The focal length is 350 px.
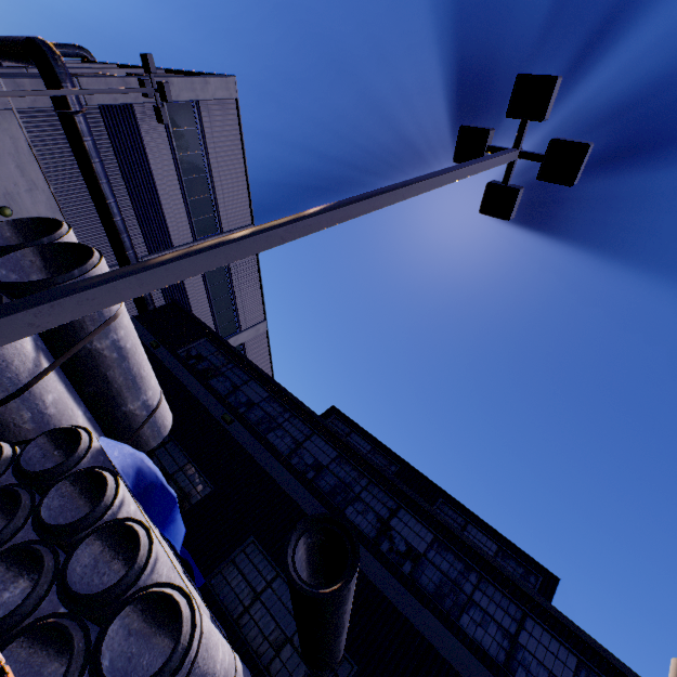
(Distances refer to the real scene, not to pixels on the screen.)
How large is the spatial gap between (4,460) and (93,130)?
16.2 meters

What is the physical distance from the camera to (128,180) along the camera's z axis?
1737 centimetres

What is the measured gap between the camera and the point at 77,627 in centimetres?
381

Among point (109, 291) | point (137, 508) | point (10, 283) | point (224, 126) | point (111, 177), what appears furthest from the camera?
point (224, 126)

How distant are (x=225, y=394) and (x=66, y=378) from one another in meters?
6.95

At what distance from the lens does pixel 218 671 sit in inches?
183

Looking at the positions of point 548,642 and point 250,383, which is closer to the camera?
point 548,642

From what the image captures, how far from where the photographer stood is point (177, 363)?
50.1ft

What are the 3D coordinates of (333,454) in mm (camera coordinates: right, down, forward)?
(-198, 4068, 12121)

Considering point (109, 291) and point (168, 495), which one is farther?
point (168, 495)

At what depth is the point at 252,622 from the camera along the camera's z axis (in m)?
8.46

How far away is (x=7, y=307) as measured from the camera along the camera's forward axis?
2148 millimetres

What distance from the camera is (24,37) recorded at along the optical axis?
13.2m

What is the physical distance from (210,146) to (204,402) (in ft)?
47.9

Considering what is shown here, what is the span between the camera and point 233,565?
370 inches

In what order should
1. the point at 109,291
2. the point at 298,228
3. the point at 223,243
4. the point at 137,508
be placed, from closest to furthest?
the point at 109,291, the point at 223,243, the point at 298,228, the point at 137,508

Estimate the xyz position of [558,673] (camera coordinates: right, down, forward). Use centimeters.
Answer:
(504, 768, 788)

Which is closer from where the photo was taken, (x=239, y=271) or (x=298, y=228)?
(x=298, y=228)

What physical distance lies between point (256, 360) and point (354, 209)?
90.3 ft

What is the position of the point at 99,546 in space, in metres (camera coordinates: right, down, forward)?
(-3.20, 2.78, 4.64)

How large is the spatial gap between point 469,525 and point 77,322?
1422cm

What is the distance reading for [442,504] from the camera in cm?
1388

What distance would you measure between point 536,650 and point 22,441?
11.8 meters
